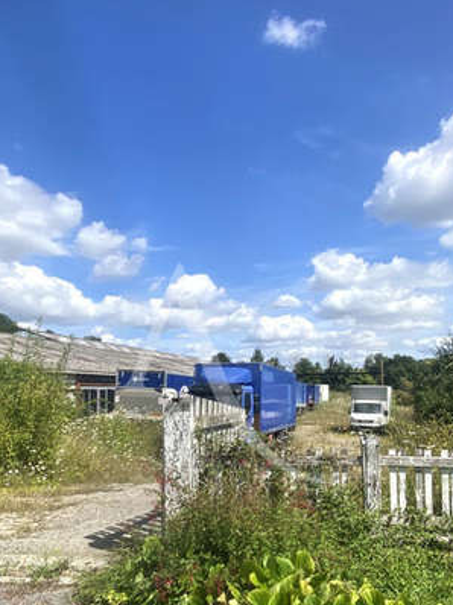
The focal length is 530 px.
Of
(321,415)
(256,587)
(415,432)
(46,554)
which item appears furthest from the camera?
(321,415)

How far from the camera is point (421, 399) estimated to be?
22222mm

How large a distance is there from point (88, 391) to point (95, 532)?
1843 centimetres

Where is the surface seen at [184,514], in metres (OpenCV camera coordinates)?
(-0.38, 1.94, 4.51)

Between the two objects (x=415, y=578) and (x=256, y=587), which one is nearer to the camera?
(x=256, y=587)

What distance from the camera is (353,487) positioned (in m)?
5.97

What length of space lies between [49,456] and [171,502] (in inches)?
246

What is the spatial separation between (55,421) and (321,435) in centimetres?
1653

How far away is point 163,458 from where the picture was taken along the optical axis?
540 centimetres

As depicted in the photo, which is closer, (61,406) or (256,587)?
(256,587)

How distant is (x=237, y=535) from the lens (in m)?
4.02

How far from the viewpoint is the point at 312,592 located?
2.78 m

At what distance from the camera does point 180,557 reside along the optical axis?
155 inches

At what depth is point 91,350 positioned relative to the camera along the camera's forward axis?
3406 cm

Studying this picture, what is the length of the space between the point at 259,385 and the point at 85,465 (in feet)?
27.3

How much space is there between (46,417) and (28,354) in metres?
2.09

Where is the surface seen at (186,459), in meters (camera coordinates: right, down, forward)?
(-0.45, 1.78, 5.63)

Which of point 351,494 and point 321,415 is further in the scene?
point 321,415

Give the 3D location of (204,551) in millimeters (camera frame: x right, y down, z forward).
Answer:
(-177, 2015, 3976)

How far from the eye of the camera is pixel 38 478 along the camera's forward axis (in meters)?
9.99

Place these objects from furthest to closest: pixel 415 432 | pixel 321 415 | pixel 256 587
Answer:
1. pixel 321 415
2. pixel 415 432
3. pixel 256 587

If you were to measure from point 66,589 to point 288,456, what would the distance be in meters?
2.83

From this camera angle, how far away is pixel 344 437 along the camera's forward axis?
24.5 meters
